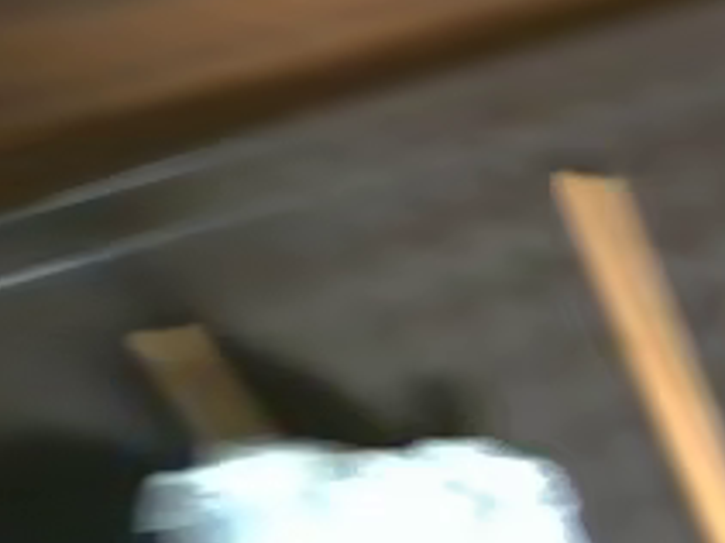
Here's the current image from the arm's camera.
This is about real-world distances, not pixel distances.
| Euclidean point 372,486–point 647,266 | 0.091 metres |
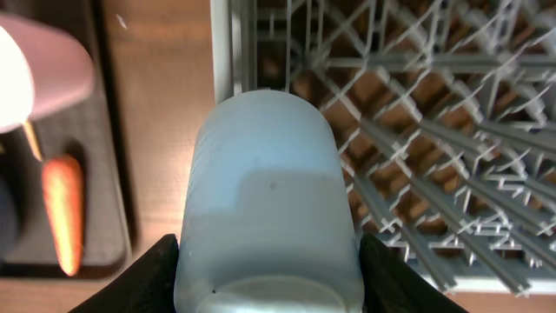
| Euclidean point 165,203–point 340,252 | 0.258 metres |
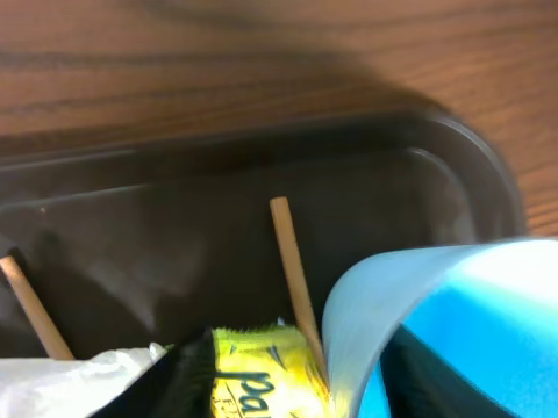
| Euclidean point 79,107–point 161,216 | 0.053 metres |
